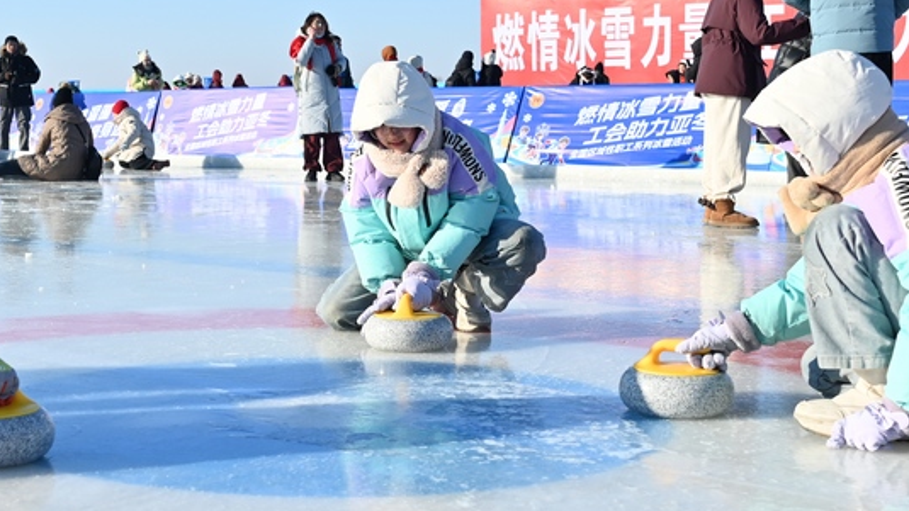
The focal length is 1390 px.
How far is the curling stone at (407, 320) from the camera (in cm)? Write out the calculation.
Endpoints: (361, 327), (453, 327)
True span ≈ 27.2 cm
Apparent span = 453 - 361 = 92 px
Distance from the camera = focal length × true span / apparent span = 1390 × 27.2 / 92 = 411.0 cm
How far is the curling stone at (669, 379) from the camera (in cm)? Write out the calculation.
Endpoints: (618, 384), (733, 383)
True span ≈ 26.1 cm
Apparent span = √((733 - 618)² + (384 - 383)²) = 115 px
Distance from the camera = focal length × true span / apparent span = 1390 × 26.1 / 115 = 315.5 cm
